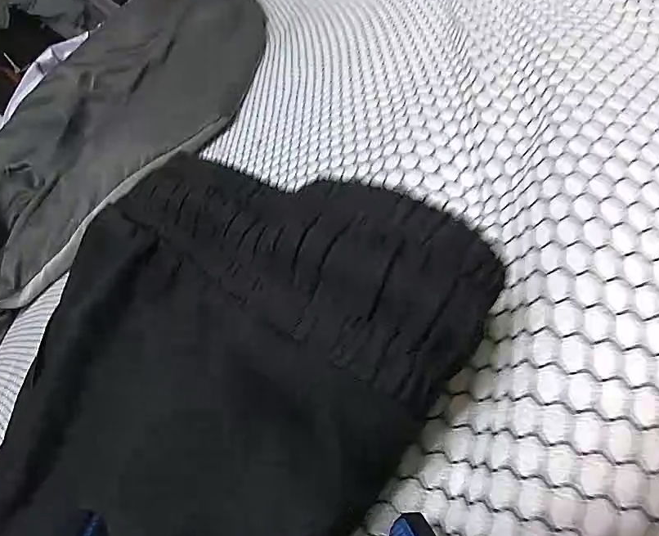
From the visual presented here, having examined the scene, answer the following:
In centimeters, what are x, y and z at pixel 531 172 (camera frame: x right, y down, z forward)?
(7.2, -3.7, 16.8)

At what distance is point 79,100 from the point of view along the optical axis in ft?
2.433

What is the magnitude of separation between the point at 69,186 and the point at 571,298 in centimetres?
56.6

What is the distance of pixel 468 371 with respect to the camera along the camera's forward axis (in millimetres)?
143

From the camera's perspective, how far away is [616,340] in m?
0.115

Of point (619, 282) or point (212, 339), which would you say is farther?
point (212, 339)

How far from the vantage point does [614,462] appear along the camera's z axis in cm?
9.8

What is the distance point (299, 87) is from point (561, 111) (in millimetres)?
232

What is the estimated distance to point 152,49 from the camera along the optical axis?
71.1cm

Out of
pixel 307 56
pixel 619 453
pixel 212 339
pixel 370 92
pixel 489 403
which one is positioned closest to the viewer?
pixel 619 453

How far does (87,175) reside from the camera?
1.700ft

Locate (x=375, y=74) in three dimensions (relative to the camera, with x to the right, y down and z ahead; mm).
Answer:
(32, -122, 299)

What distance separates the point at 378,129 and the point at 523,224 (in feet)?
0.385

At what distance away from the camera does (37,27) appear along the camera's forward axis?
2.772 metres

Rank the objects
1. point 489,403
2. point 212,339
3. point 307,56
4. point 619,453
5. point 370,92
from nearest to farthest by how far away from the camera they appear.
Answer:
point 619,453, point 489,403, point 212,339, point 370,92, point 307,56

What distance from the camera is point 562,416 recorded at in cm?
11.5

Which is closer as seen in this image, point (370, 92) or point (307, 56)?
point (370, 92)

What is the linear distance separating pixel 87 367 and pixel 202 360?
0.273 feet

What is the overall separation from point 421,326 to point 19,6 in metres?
3.706

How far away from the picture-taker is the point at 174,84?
53.9cm

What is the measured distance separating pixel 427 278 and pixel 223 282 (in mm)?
82

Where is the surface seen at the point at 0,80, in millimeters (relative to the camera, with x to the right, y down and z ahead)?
(-1865, -1275, 2449)

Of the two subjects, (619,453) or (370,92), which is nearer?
(619,453)
